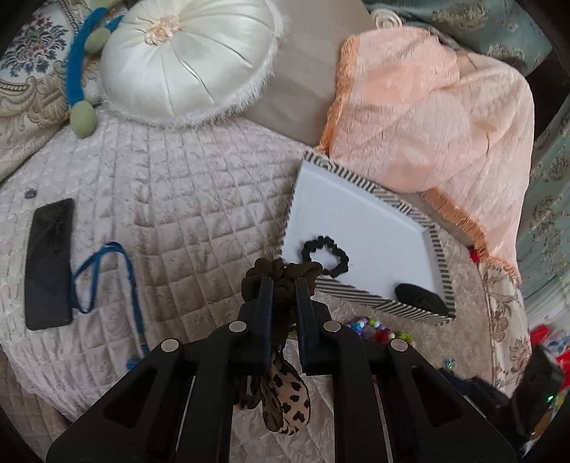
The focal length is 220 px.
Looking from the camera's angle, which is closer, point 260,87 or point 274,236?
point 274,236

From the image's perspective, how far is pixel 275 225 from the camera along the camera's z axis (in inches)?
11.45

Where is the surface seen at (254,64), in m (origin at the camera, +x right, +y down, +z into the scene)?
(-0.048, -0.290, 0.295)

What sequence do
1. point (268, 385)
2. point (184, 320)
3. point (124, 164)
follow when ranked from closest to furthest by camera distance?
point (268, 385) → point (184, 320) → point (124, 164)

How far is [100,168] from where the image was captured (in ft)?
0.752

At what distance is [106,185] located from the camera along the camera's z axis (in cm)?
21.9

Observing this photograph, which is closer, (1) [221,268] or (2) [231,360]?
(2) [231,360]

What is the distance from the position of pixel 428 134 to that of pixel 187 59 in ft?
1.645

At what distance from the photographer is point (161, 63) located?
24.2 cm

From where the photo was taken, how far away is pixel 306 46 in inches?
13.36

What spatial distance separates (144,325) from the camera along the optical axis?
0.153 meters

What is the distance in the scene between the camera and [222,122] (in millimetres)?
398

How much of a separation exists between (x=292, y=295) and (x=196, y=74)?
1.172 ft

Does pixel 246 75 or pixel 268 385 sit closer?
pixel 268 385

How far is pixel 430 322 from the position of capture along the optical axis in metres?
0.277

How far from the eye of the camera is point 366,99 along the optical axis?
34.9 cm

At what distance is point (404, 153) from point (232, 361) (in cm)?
50.2

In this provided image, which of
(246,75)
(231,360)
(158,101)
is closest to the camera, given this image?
(231,360)

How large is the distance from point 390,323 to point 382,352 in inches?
9.37

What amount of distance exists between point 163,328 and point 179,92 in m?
0.340

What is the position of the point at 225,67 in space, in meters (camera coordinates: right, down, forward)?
(-0.092, -0.272, 0.275)

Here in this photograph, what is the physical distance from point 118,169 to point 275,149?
28.6 centimetres

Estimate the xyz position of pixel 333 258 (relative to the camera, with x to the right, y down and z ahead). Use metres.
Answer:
(0.069, 0.033, 0.289)
